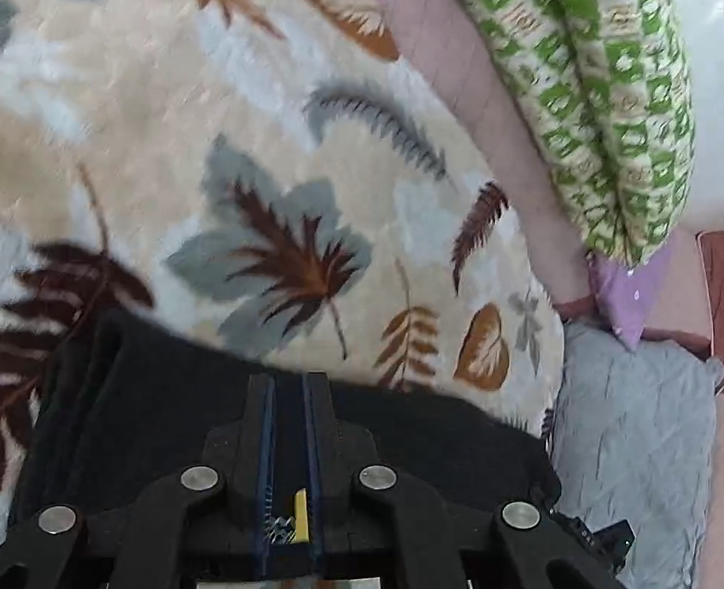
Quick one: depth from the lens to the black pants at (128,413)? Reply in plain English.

The black pants at (128,413) have a depth from the camera of 16.6 centimeters.

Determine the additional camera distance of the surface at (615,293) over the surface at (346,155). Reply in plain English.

Compared with the surface at (346,155), the surface at (615,293) is farther from the lens by 38.0 centimeters.

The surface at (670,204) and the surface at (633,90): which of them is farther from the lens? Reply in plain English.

Of the surface at (670,204) and the surface at (633,90), the more distant from the viewpoint is the surface at (670,204).

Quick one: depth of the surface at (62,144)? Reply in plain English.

Seen from the camera, the surface at (62,144) lies at a depth of 15.6 centimeters.

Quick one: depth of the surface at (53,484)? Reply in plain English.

The depth at the surface at (53,484) is 13.6 centimeters.

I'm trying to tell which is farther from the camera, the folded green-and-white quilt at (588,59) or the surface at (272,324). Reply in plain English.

Of the pair the folded green-and-white quilt at (588,59) and the surface at (272,324), the one farther out is the folded green-and-white quilt at (588,59).

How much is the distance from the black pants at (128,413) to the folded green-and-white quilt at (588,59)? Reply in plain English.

The estimated distance from the folded green-and-white quilt at (588,59) to the black pants at (128,413) is 44.7 centimeters.

